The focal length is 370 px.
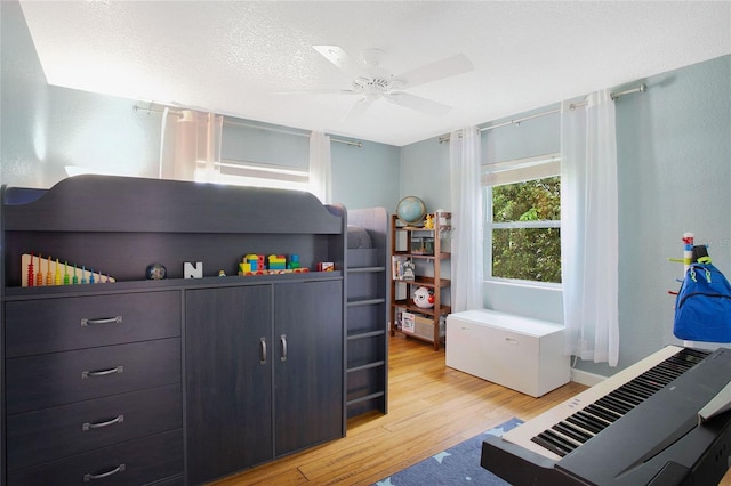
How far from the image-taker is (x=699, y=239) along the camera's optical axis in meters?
2.54

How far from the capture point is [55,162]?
2.95 meters

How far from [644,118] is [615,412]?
8.53ft

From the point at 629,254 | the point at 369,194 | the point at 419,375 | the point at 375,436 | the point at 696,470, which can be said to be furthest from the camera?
the point at 369,194

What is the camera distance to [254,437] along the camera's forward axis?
2008 millimetres

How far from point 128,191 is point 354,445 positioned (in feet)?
6.11

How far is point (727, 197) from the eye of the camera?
242 cm

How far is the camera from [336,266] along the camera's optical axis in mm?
2365

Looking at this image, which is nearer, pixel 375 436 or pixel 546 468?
pixel 546 468

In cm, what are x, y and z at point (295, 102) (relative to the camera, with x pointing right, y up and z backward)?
(-62, 125, -332)

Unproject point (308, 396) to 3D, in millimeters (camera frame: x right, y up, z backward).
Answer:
(-333, -904, -2199)

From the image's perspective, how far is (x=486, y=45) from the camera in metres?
2.29

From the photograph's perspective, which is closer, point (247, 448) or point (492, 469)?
point (492, 469)

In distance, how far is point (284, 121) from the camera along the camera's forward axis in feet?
12.7

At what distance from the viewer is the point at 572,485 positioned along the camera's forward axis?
0.72 metres

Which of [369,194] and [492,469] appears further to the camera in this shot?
[369,194]

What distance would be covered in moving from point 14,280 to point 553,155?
376 cm

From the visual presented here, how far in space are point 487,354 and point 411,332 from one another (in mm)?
1253

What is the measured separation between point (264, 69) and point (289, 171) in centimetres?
155

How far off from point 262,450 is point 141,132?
286cm

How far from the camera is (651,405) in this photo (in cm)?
103

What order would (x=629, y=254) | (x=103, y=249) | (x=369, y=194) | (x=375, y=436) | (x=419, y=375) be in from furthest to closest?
(x=369, y=194), (x=419, y=375), (x=629, y=254), (x=375, y=436), (x=103, y=249)

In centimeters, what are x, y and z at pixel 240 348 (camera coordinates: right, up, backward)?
(-66, -56, -197)
